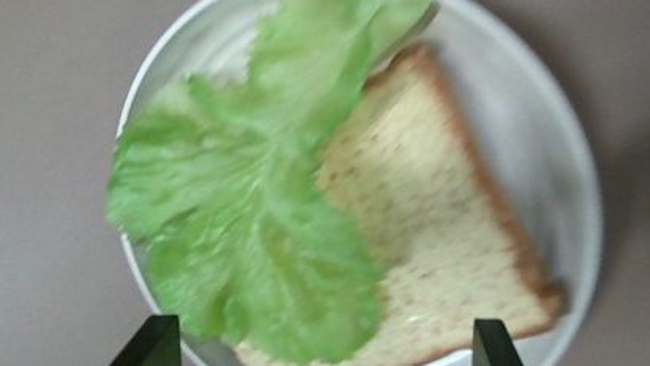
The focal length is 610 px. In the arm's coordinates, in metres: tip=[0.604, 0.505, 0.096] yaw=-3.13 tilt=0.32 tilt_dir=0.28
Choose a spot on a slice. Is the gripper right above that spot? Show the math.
Slice: at (404, 168)
Spot straight below the gripper: (399, 238)
Error right in the picture ≈ 0.002 m
Error up in the picture ≈ 0.028 m
Picture right, in the arm's axes = (cos(yaw), sin(yaw)) = (cos(-3.13), sin(-3.13)) = (-1.000, -0.012)
Picture up, in the arm's axes = (-sin(yaw), cos(yaw)) = (0.012, -1.000)
Move = error right × picture right + error up × picture up = 0.002 × (-1.000, -0.012) + 0.028 × (0.012, -1.000) = (-0.002, -0.028) m
Goal = tip + move = (0.604, 0.505) + (-0.002, -0.028) = (0.602, 0.477) m
Distance to move = √((-0.002)² + (-0.028)²) = 0.028 m
Lined up (within 0.02 m)? 0.028 ≥ 0.02, so no
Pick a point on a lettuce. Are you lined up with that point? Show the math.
Lettuce: at (257, 259)
Spot straight below the gripper: (399, 238)
Error right in the picture ≈ -0.052 m
Error up in the picture ≈ -0.009 m
Picture right, in the arm's axes = (cos(yaw), sin(yaw)) = (cos(-3.13), sin(-3.13)) = (-1.000, -0.012)
Picture up, in the arm's axes = (-sin(yaw), cos(yaw)) = (0.012, -1.000)
Move = error right × picture right + error up × picture up = -0.052 × (-1.000, -0.012) + (-0.009) × (0.012, -1.000) = (0.052, 0.010) m
Goal = tip + move = (0.604, 0.505) + (0.052, 0.010) = (0.656, 0.515) m
Distance to move = √(0.052² + 0.010²) = 0.053 m
Lined up (within 0.02 m)? 0.053 ≥ 0.02, so no
